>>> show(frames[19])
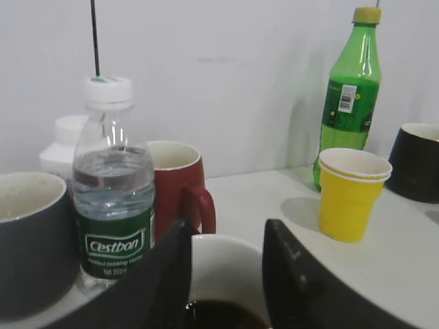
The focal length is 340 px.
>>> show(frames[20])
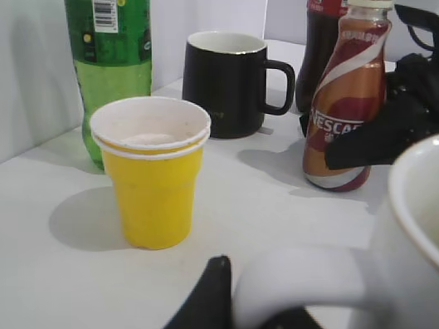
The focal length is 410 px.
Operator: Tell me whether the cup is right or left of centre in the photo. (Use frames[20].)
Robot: Left.
